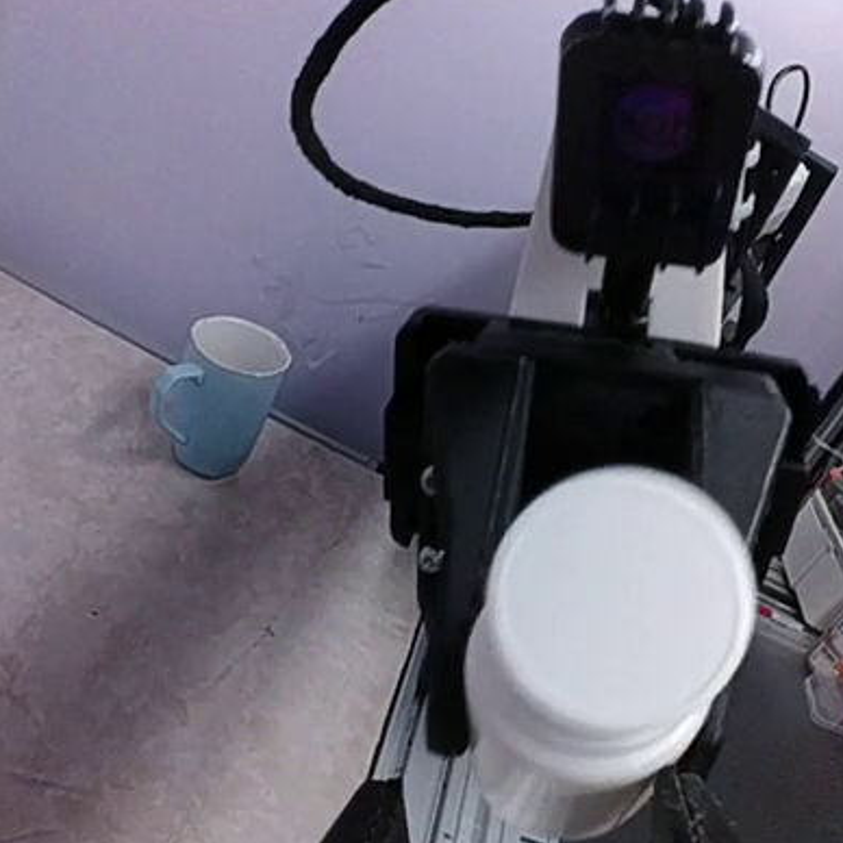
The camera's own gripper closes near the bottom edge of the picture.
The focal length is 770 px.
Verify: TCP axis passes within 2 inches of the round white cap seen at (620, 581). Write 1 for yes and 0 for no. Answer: 1
